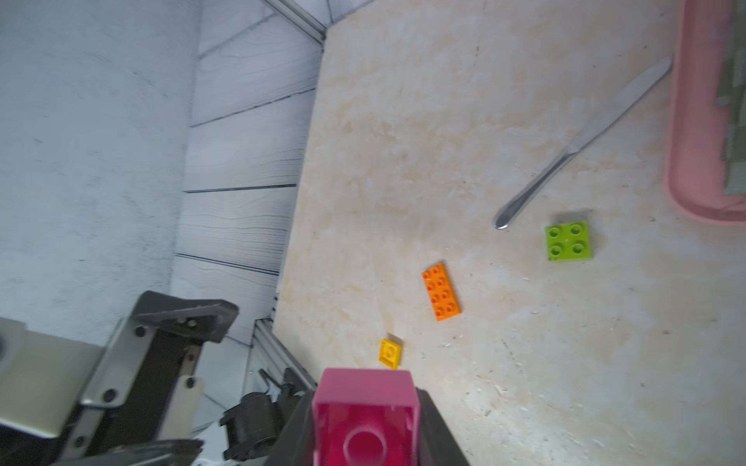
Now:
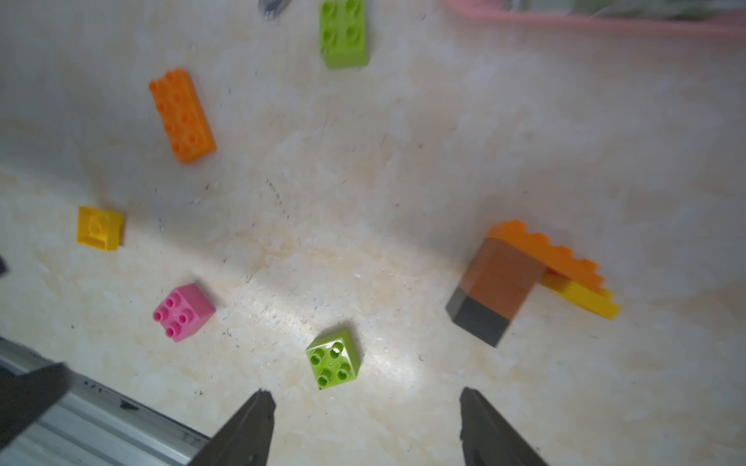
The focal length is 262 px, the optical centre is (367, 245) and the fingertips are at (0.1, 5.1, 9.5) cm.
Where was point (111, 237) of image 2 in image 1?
[396, 360]
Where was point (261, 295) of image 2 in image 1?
[498, 430]
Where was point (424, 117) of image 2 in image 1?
[670, 307]
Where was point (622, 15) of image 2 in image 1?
out of view
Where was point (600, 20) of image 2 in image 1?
out of view
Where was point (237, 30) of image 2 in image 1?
[477, 236]
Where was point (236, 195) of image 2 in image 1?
[476, 347]
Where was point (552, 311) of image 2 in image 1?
out of view
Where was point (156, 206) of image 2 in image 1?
[420, 344]
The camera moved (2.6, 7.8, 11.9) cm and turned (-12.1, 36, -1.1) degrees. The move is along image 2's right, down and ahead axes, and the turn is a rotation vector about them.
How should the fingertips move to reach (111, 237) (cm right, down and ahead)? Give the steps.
Match in image 1: (396, 360)
Lens distortion: small
Corrected for the turn = (396, 360) rotated by (12.1, -36, 1.1) degrees = (219, 307)
Parallax in x = 219 − 111 = 108 px
Pixels from centre = 219 − 367 = -148 px
Depth = (focal length × move right − pixels from centre × move ahead) ÷ parallax = (262 × 2.6 − (-148) × 11.9) ÷ 108 = (681.2 − (-1761.2)) ÷ 108 = 2442.4 ÷ 108 = 22.6 cm
Right of the camera = (x − centre x) × depth ÷ focal length = (111 − 367) × 22.6 ÷ 262 = -22.1 cm
Down from the camera = (y − centre y) × depth ÷ focal length = (237 − 245) × 22.6 ÷ 262 = -0.7 cm
From the fingertips = (right, down, depth) − fingertips = (-22.1, -0.7, 22.6) − (0.1, 5.1, 9.5) = (-22.2, -5.8, 13.1) cm
Would closing now pinch that exact spot? no
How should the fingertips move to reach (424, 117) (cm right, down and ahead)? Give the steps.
Match in image 1: (670, 307)
Lens distortion: small, but non-square pixels can throw off triangulation
Depth by eye ≈ 19.1 cm
Right of the camera ≈ 4.1 cm
Down from the camera ≈ -8.8 cm
From the fingertips = (right, down, depth) − fingertips = (4.1, -8.8, 19.1) − (0.1, 5.1, 9.5) = (4.0, -13.9, 9.6) cm
Would closing now pinch that exact spot? no
